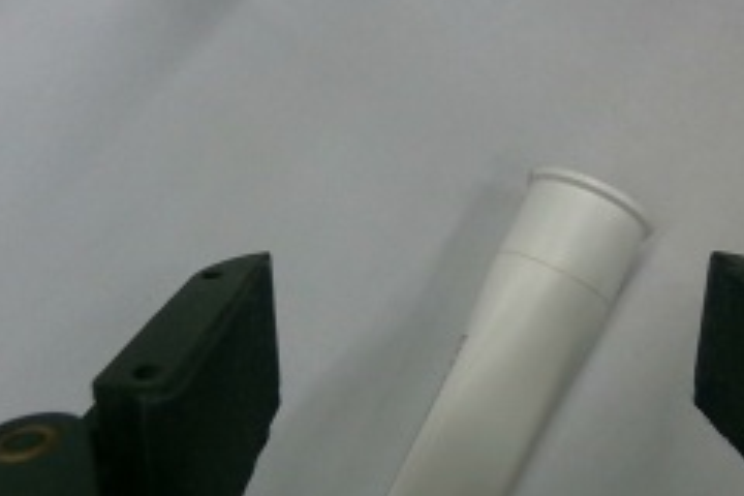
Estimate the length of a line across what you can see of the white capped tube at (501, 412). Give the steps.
True span ≈ 1.9 cm
Opposite edges: (445, 386), (540, 431)
Span in pixels = sqrt((540 - 445)^2 + (431 - 386)^2) = 105 px
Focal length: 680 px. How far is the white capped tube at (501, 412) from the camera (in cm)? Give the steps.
Depth = focal length * true span / span in pixels = 680 * 1.9 / 105 = 12.3 cm
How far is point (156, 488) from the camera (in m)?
0.066
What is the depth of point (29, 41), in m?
0.158
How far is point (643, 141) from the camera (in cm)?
15.3
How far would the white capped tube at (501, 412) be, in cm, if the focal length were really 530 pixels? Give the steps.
Depth = focal length * true span / span in pixels = 530 * 1.9 / 105 = 9.6 cm
